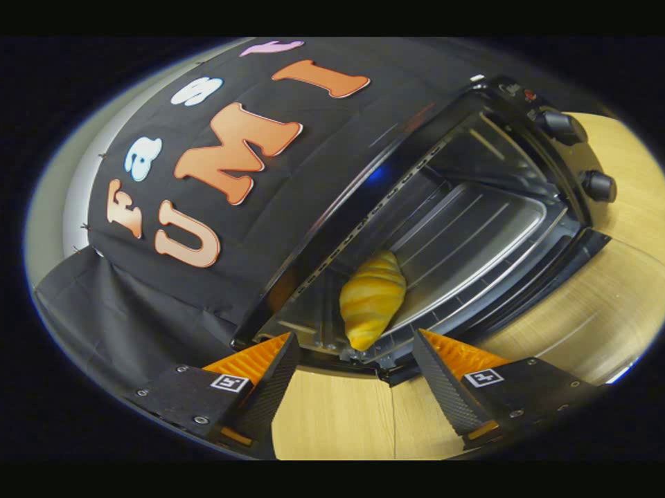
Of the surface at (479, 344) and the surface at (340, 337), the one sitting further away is the surface at (340, 337).
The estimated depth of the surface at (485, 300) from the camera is one hundred sixty-one millimetres.
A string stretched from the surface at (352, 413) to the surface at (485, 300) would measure two hundred sixty-one millimetres.
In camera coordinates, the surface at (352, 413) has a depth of two hundred forty-two millimetres.
